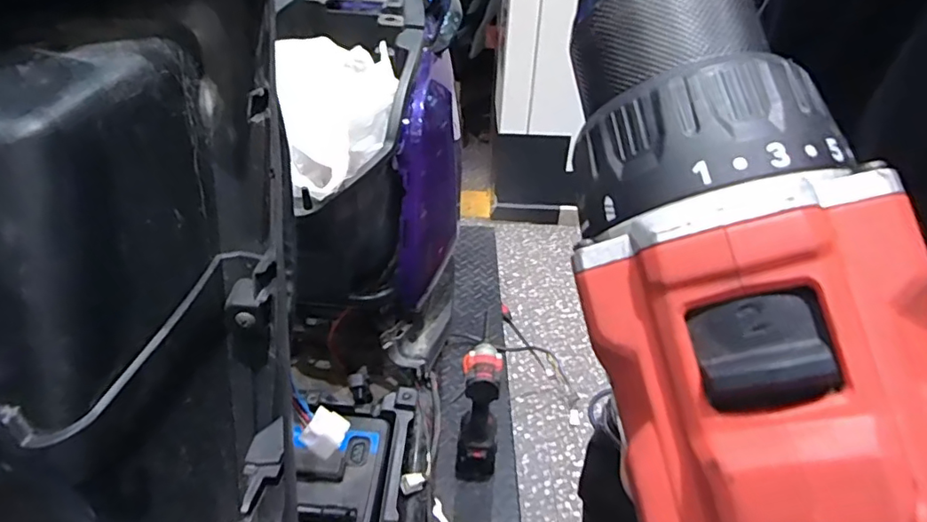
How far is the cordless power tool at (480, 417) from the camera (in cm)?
99.8
